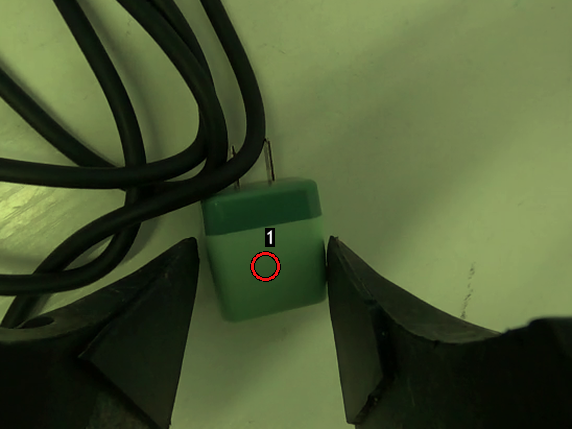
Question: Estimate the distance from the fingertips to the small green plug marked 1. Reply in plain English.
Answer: Around 1 centimetre to the small green plug marked 1.

